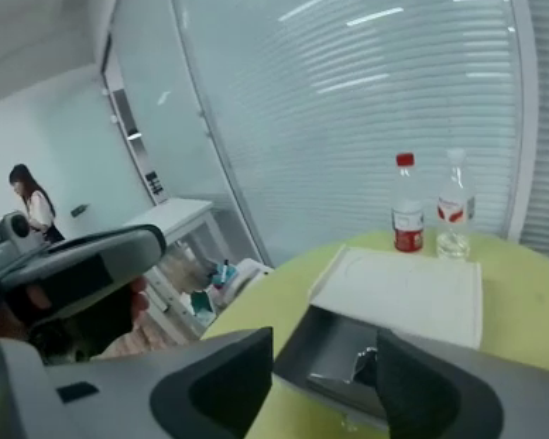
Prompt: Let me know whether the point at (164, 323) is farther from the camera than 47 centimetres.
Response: yes

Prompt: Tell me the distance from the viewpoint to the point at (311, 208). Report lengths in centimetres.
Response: 83.5 centimetres

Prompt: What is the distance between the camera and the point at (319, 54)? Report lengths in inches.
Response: 19.5 inches

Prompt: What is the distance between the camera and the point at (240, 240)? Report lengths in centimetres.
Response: 135.3 centimetres

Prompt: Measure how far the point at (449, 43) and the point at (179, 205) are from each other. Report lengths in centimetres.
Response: 156.9 centimetres

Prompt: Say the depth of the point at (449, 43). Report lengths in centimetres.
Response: 27.3 centimetres

